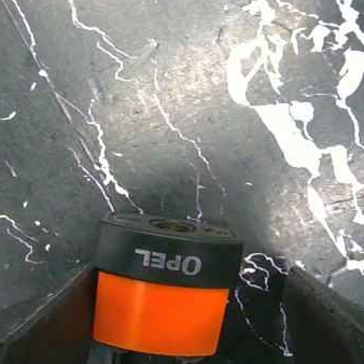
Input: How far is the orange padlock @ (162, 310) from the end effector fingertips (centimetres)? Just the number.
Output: 2.5
